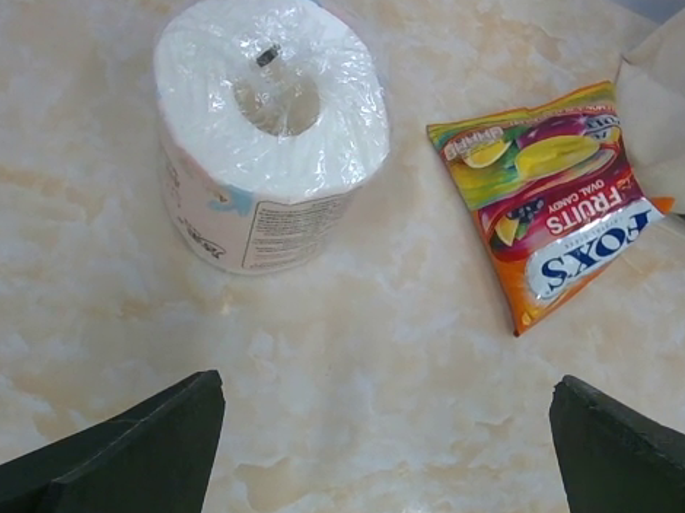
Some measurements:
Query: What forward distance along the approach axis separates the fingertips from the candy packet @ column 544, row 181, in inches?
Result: About 8.7 in.
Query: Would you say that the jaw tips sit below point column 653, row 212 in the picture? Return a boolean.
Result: True.
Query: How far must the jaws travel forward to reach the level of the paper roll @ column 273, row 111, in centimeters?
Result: About 14.6 cm.
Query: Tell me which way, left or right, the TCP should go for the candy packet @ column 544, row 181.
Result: Right.
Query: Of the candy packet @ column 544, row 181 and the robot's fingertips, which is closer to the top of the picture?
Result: The candy packet @ column 544, row 181.
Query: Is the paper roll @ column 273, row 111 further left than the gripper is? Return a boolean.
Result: True
